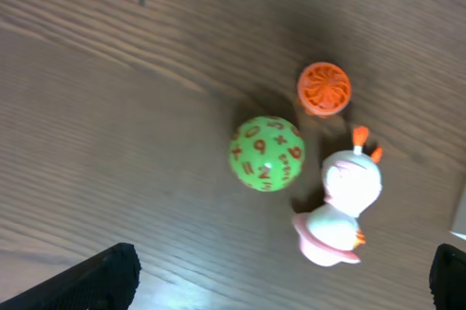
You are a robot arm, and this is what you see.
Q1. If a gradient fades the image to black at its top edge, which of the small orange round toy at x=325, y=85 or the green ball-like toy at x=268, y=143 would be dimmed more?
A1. the small orange round toy

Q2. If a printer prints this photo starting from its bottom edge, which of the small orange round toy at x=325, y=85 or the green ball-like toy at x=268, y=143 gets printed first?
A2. the green ball-like toy

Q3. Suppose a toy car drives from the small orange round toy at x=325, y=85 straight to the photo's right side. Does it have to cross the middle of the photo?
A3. no

